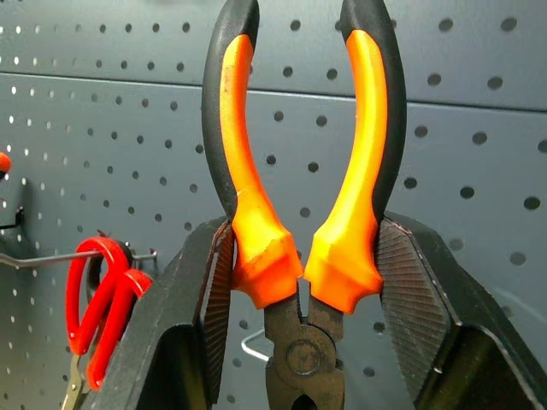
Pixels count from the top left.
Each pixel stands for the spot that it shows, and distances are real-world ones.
How much distance lies between the spot at pixel (443, 383) and the spot at pixel (538, 74), point to point? Answer in a sentence.

I get 0.149 metres.

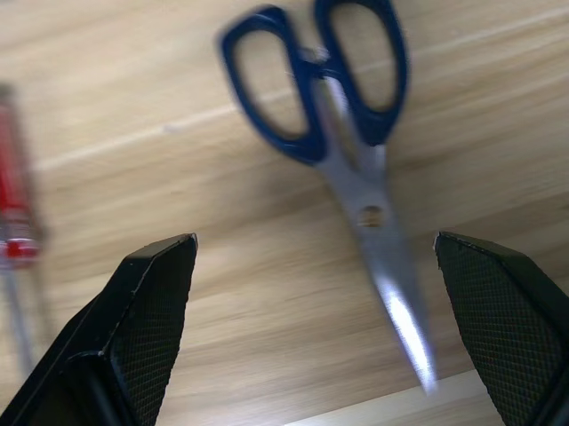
How much distance lies between the spot at pixel (255, 268) and the spot at pixel (116, 51), point to point? Answer in a sentence.

I get 0.131 metres.

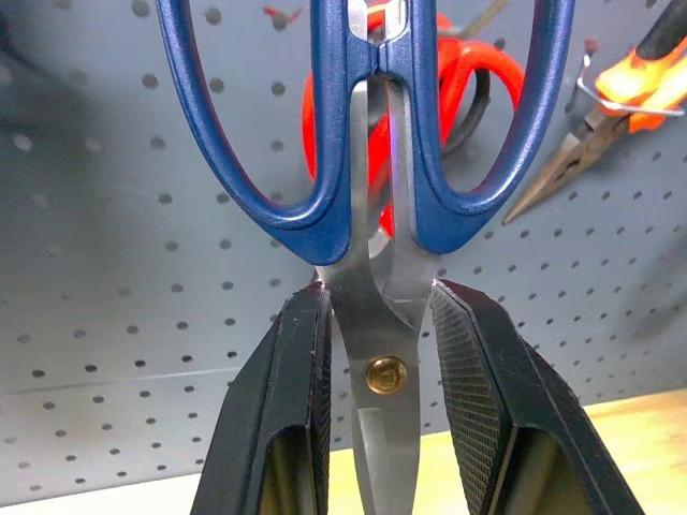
How much distance lies between the spot at pixel (423, 41) and the spot at pixel (112, 371), point to point? Answer in a sentence.

I get 0.254 metres.

